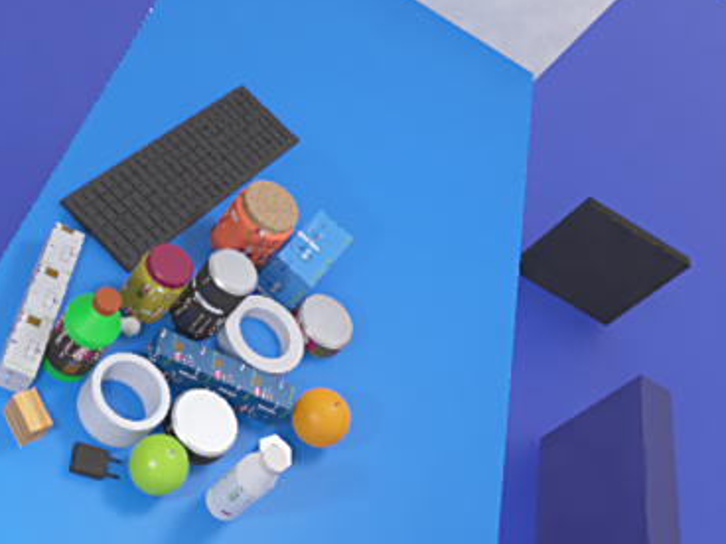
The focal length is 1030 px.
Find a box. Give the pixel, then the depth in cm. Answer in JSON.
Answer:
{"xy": [219, 377], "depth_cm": 122.9}

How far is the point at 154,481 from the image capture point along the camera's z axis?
1107 millimetres

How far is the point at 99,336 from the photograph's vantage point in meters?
1.097

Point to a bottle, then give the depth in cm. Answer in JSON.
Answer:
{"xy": [247, 481], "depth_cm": 112.2}

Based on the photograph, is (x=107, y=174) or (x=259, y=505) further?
(x=107, y=174)

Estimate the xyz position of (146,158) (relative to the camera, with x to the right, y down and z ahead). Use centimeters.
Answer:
(-29.9, -15.7, 139.9)

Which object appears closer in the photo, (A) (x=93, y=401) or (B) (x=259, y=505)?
(A) (x=93, y=401)

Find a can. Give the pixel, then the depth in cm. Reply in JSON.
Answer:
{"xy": [214, 294], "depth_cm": 122.3}

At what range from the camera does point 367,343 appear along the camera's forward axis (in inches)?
57.76

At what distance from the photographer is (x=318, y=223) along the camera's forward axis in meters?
1.437

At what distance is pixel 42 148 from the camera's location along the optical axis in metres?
2.501

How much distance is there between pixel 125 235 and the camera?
1303 mm

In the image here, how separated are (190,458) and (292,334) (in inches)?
9.73

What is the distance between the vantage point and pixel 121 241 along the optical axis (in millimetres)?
1294

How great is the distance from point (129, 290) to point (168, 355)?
9.9 centimetres

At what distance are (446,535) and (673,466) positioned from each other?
1339 millimetres

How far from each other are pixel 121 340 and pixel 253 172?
38.2cm

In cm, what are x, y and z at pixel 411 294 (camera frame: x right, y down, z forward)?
(7.0, 3.3, 157.5)

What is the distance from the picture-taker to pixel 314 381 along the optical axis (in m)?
1.374
